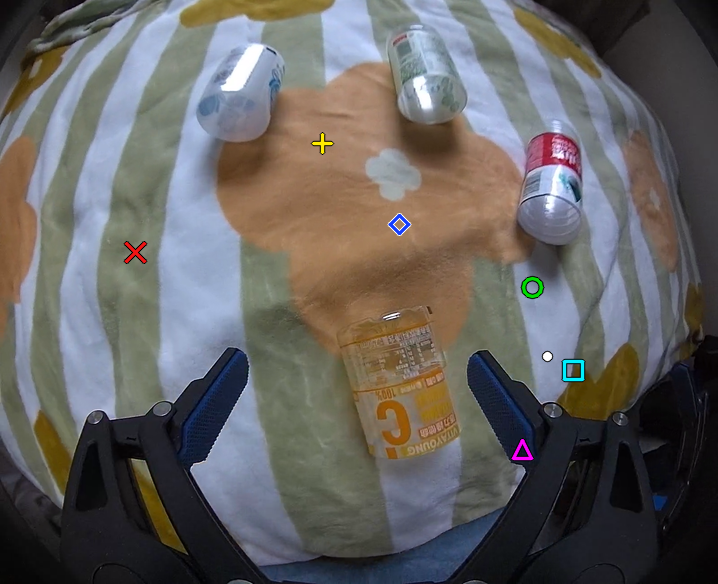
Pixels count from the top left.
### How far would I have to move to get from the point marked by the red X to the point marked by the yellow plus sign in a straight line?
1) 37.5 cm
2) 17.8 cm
2)

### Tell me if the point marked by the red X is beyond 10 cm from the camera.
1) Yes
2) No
1)

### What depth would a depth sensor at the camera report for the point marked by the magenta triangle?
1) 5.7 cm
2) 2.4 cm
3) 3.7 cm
1)

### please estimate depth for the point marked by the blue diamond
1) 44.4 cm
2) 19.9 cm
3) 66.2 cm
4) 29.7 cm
2)

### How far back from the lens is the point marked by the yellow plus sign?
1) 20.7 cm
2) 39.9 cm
1)

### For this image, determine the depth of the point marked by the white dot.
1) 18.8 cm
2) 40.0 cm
1)

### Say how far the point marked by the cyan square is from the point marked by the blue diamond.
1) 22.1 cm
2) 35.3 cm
1)

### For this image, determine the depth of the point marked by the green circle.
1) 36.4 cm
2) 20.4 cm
2)

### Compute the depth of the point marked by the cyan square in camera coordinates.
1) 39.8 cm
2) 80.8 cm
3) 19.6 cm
3)

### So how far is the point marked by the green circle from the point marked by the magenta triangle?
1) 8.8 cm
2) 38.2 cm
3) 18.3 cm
3)

